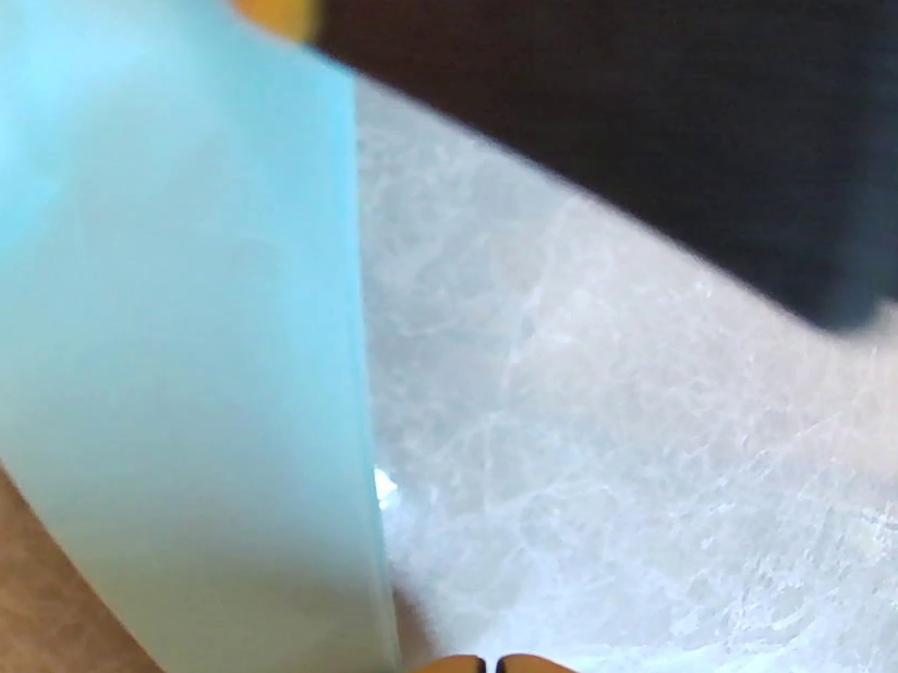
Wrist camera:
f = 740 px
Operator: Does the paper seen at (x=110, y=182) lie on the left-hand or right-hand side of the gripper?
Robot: Left, that's it.
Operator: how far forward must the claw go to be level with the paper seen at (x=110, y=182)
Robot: 0.2 inches or so.
